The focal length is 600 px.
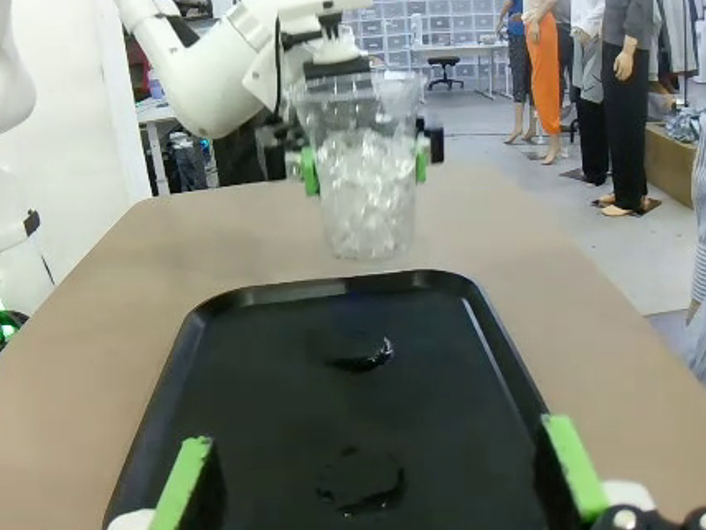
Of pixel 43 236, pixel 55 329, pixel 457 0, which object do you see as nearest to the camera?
pixel 55 329

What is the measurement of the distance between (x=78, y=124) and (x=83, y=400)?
1.612 metres

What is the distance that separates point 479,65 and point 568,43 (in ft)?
4.522

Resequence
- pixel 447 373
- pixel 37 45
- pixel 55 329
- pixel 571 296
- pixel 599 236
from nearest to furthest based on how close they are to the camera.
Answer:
1. pixel 447 373
2. pixel 571 296
3. pixel 55 329
4. pixel 37 45
5. pixel 599 236

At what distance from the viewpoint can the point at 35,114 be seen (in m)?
1.726

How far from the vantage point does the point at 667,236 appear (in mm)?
2929

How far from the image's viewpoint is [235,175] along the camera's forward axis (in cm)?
335.0

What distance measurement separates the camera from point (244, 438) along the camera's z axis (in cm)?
35.9

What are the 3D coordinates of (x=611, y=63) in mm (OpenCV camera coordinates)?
(1462, -1118, 3047)

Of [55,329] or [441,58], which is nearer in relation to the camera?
[55,329]

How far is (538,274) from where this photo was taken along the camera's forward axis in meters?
0.541

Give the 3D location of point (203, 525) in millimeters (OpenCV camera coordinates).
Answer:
(-31, 55, 116)

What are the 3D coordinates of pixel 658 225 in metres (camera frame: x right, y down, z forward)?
(1.719, -0.213, 3.080)

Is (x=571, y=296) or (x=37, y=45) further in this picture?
(x=37, y=45)

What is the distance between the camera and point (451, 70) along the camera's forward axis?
5499mm

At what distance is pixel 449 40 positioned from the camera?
5.393 metres

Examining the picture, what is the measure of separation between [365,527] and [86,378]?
281 mm

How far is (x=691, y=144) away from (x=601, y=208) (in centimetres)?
76.3

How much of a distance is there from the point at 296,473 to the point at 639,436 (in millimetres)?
198

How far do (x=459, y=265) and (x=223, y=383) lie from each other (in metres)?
0.275

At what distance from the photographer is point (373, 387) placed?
15.61 inches

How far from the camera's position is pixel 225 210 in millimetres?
855

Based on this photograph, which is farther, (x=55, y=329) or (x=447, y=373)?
(x=55, y=329)
